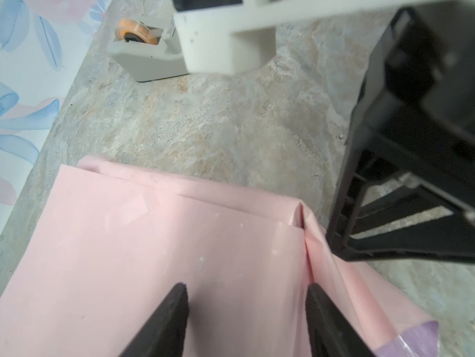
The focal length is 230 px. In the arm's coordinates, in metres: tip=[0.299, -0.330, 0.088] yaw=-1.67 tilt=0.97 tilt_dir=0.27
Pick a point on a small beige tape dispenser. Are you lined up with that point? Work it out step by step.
Small beige tape dispenser: pixel (145, 47)
Where the gripper would land if lowered vertically: (246, 296)
Offset right in the image ≈ -0.151 m
Offset up in the image ≈ 0.237 m
Image right, in the arm's axes = (cos(yaw), sin(yaw)) = (cos(-1.67), sin(-1.67)) = (-0.099, -0.995)
Image up, in the arm's axes = (-sin(yaw), cos(yaw)) = (0.995, -0.099)
Move = offset right * image right + offset up * image up = -0.151 * (-0.099, -0.995) + 0.237 * (0.995, -0.099) = (0.251, 0.127) m
New position = tip + move = (0.299, -0.330) + (0.251, 0.127) = (0.550, -0.203) m
Distance to move = sqrt(0.251^2 + 0.127^2) = 0.281 m
Lined up (within 0.02 m)? 0.281 >= 0.02, so no
